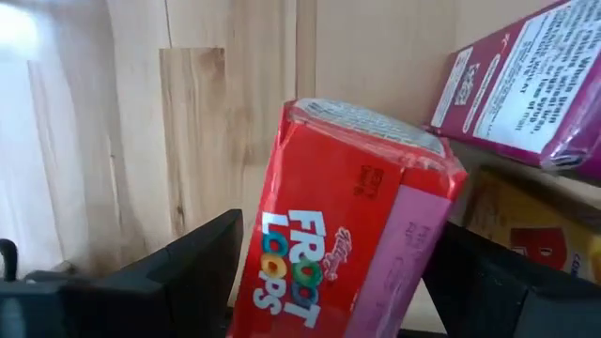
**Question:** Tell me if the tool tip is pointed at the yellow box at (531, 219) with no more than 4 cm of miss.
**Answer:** no

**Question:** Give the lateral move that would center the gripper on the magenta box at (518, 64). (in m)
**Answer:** right 0.058 m

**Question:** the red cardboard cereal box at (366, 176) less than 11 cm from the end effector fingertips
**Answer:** yes

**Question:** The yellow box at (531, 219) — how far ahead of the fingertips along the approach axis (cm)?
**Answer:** 1.0 cm

